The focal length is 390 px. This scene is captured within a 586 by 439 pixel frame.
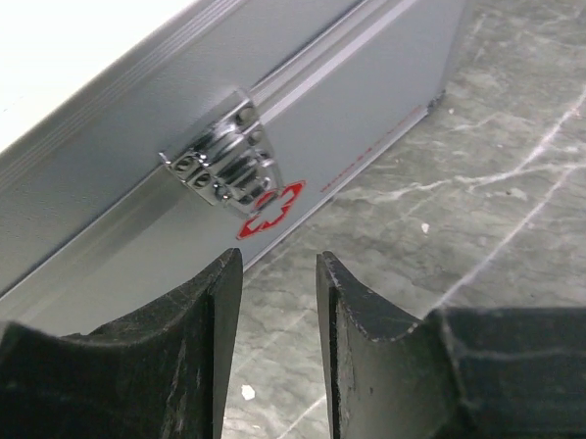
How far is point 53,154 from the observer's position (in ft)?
0.256

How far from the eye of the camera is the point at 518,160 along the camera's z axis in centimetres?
21.5

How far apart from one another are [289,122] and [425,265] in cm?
12.1

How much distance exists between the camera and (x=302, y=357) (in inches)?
8.08

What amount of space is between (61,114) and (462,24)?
17.0 centimetres

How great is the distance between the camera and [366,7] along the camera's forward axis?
0.369ft

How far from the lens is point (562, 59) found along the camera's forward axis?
0.747ft

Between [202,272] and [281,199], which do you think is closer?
[202,272]

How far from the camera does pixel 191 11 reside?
76 millimetres

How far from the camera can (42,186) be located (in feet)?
0.270

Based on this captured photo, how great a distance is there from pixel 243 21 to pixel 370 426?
85mm

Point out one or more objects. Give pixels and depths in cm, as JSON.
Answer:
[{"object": "chrome latch", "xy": [218, 171], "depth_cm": 11.1}]

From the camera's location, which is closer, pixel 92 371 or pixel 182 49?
pixel 92 371

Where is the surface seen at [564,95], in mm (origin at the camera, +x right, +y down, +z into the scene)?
(159, -73, 221)

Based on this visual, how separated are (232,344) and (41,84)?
0.323ft

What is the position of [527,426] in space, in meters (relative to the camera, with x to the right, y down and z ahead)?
(0.017, 0.015, 0.028)

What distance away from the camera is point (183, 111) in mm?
93

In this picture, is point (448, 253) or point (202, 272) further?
point (448, 253)
